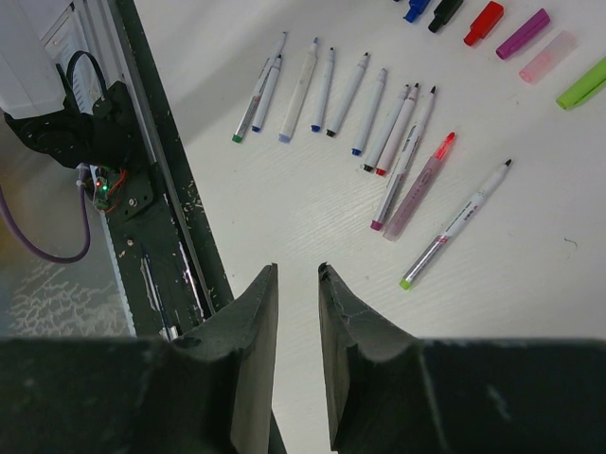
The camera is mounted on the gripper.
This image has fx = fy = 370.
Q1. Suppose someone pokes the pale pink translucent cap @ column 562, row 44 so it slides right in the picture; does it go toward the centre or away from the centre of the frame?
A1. Away from the centre.

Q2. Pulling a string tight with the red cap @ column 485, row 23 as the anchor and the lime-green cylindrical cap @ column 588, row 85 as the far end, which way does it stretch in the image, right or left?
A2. Right.

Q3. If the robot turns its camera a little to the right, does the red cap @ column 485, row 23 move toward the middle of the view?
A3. Yes.

